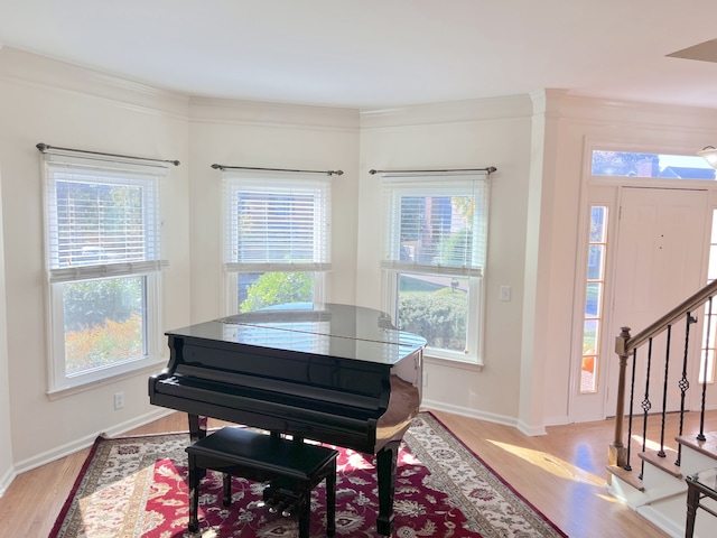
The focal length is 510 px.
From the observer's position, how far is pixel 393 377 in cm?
242

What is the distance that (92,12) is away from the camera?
8.17 ft

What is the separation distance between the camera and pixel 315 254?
182 inches

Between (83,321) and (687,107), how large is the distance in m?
4.96

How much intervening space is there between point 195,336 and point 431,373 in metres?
2.36

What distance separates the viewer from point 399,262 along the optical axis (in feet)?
14.8

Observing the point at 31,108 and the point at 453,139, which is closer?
the point at 31,108

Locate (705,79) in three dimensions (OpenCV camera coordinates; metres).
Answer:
(2.29, -1.25, 3.39)

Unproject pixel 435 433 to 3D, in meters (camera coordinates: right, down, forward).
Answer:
(0.59, 1.26, 3.96)

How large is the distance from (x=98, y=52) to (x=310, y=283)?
2.41 m

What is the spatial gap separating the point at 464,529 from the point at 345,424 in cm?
100

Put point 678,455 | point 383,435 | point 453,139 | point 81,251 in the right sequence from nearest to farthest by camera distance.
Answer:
point 383,435
point 678,455
point 81,251
point 453,139

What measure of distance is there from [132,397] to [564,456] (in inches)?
127

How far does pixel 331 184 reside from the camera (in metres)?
4.61

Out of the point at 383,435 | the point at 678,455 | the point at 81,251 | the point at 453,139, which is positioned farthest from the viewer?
the point at 453,139

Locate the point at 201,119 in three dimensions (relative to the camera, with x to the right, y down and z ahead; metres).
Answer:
(-1.32, -1.25, 4.30)

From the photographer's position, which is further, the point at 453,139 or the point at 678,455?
the point at 453,139

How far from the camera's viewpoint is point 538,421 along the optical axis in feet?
13.2

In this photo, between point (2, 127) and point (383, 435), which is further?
point (2, 127)

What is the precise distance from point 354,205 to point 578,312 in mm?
2108

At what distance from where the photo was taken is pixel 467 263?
4254 mm

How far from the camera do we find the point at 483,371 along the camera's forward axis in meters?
4.28

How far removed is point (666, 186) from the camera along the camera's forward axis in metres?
4.29
